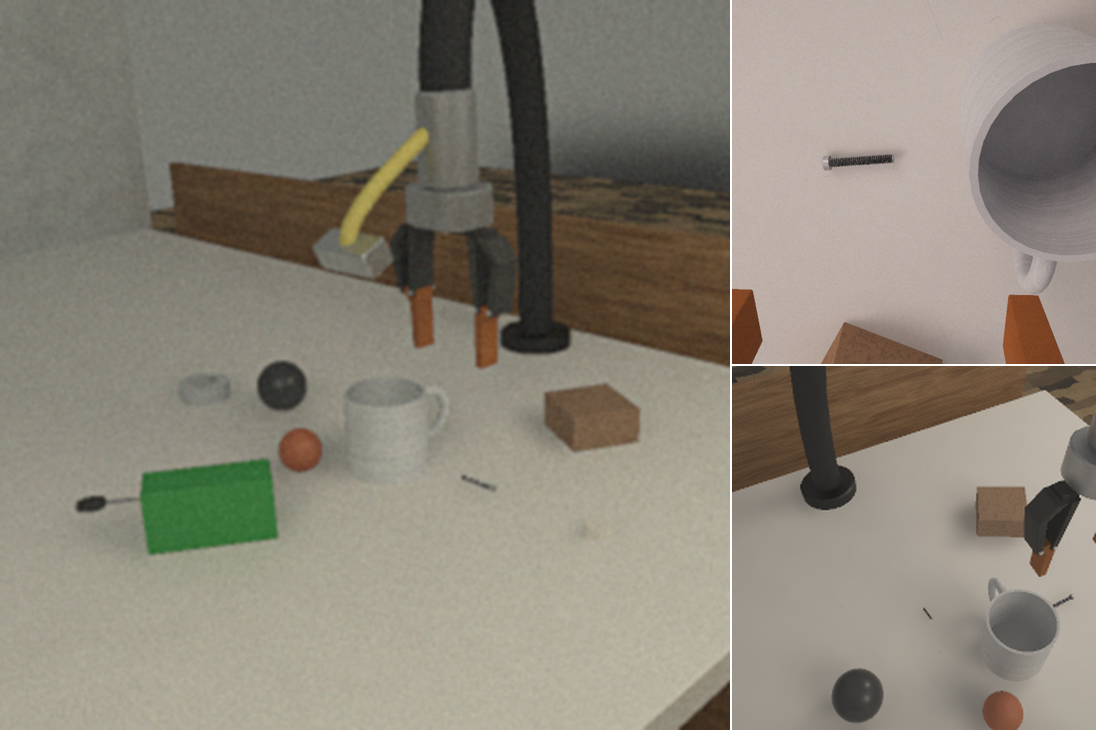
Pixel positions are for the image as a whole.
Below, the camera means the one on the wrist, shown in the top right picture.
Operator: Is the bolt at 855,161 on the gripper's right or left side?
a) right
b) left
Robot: b
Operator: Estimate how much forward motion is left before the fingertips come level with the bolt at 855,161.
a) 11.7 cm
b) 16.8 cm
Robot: a
